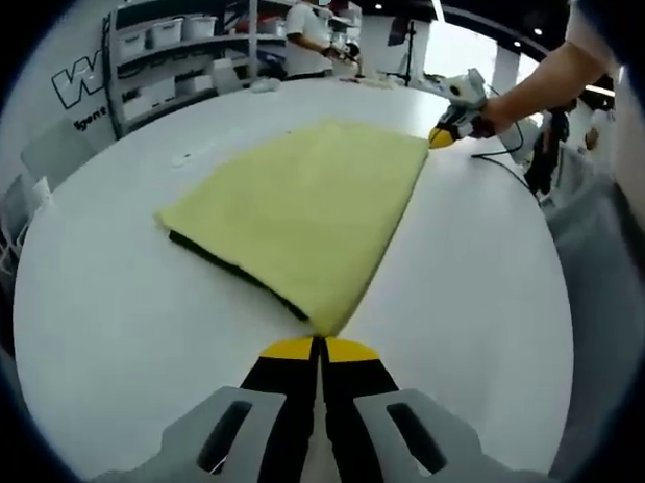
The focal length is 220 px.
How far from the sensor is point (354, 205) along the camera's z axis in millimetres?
209

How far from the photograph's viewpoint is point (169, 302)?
0.428ft

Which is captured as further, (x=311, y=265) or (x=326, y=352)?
(x=311, y=265)

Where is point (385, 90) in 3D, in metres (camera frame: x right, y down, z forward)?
(0.350, -0.850, 0.995)

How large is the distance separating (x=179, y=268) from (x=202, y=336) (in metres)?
0.065

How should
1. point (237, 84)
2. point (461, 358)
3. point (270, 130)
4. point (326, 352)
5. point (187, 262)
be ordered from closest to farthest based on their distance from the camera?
1. point (326, 352)
2. point (461, 358)
3. point (187, 262)
4. point (270, 130)
5. point (237, 84)

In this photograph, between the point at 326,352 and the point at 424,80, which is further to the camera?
the point at 424,80

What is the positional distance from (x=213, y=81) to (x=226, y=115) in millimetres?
1699

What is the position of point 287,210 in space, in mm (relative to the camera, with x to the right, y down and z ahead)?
(-32, -28, 196)

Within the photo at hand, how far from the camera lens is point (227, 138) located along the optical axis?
13.42 inches

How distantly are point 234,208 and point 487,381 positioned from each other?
252 millimetres

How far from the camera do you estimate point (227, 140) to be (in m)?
0.336

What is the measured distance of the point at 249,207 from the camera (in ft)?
0.642

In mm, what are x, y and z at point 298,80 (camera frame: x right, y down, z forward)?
(-154, -1012, 1121)

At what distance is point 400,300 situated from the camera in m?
0.144

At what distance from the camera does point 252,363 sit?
4.34 inches

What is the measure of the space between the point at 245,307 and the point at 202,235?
0.079 meters

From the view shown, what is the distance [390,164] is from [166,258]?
28.2 centimetres

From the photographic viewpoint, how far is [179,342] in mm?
111

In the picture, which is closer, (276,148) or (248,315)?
(248,315)

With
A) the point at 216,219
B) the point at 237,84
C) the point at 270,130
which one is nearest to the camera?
the point at 216,219

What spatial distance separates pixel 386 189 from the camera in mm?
233

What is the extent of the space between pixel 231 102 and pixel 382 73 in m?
1.578
